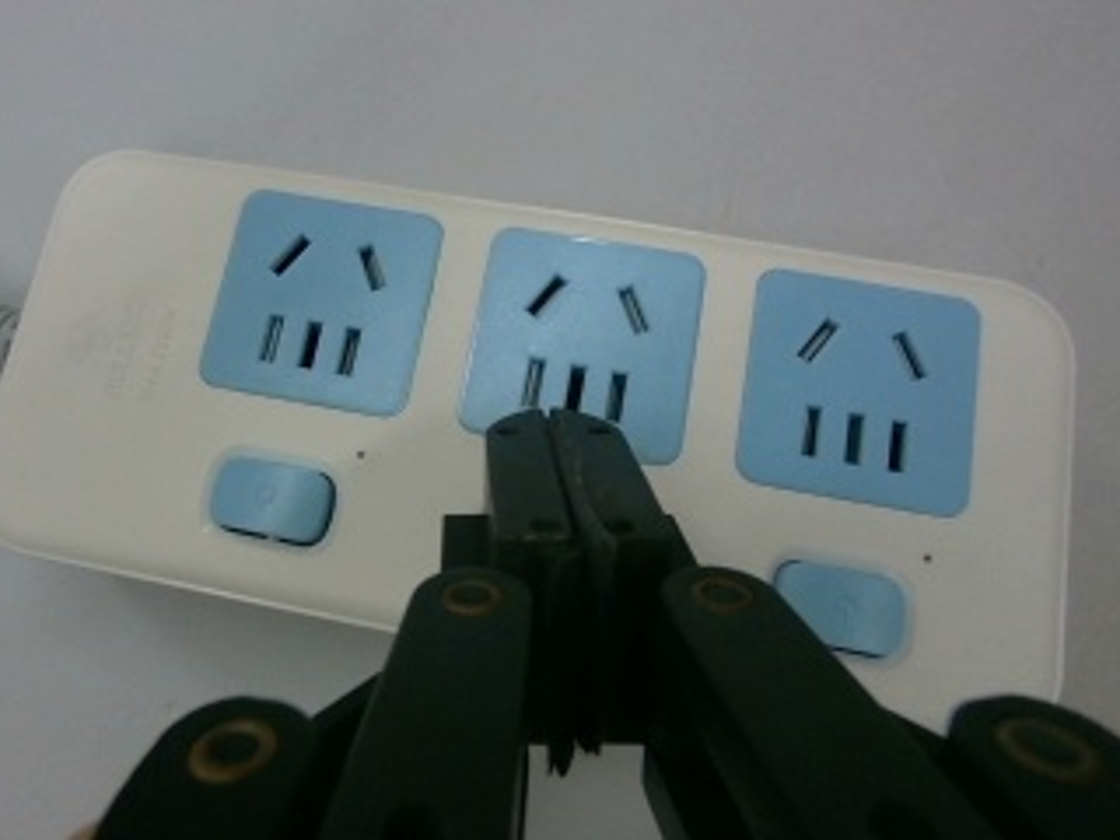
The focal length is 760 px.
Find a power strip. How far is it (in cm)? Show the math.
Pixel: (288, 330)
Endpoints: (20, 345), (1066, 519)
Size in the image = √((1066 − 20)² + (519 − 345)²) = 1060 px
True size ≈ 16.2 cm
Depth = focal length × true size / size in the image = 760 × 16.2 / 1060 = 11.6 cm
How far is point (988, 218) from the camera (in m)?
0.149
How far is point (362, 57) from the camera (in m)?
0.164
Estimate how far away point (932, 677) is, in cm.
10.5
